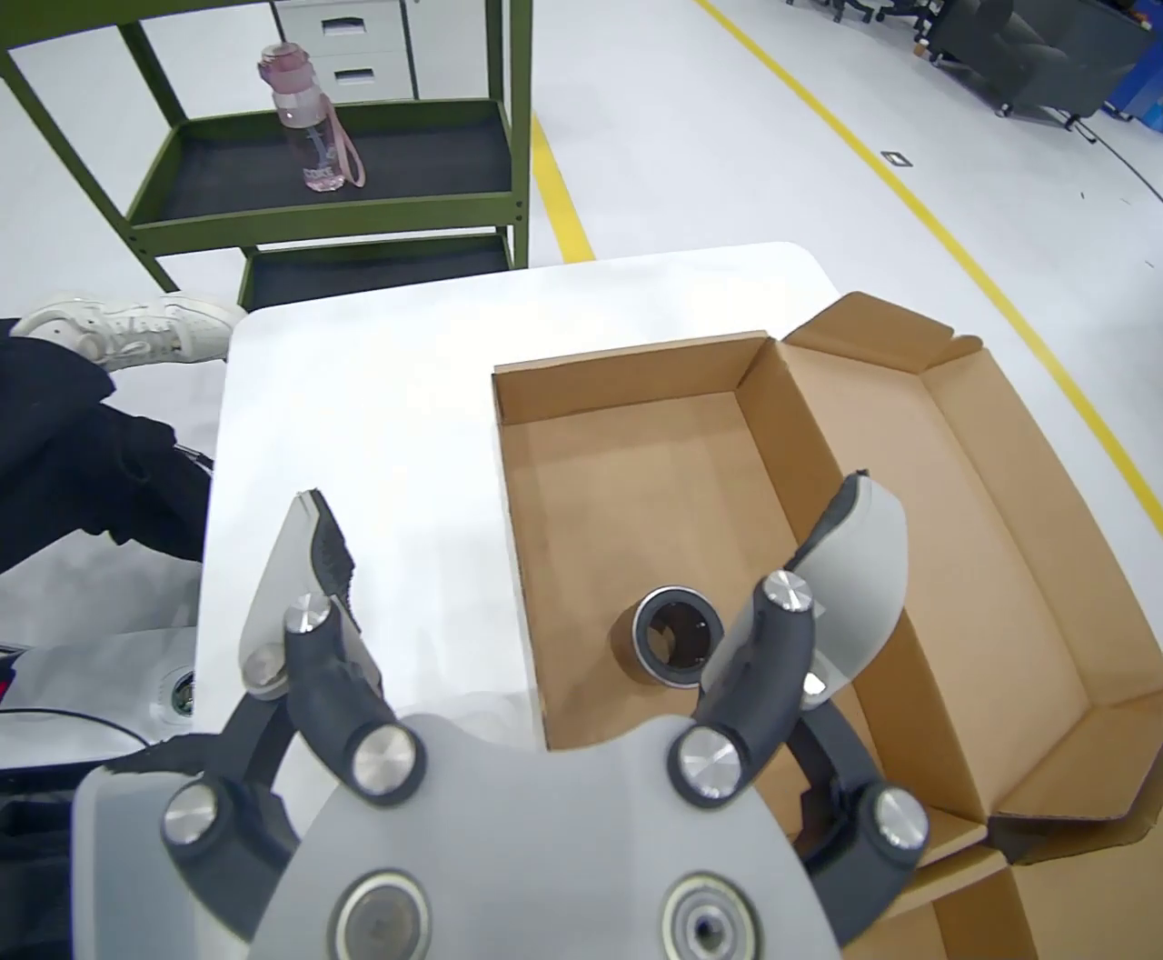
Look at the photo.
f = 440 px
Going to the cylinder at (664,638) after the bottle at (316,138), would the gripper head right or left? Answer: Right
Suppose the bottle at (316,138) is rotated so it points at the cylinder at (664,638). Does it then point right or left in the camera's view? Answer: Right
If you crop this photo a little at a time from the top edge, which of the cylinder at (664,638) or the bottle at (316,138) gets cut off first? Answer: The bottle
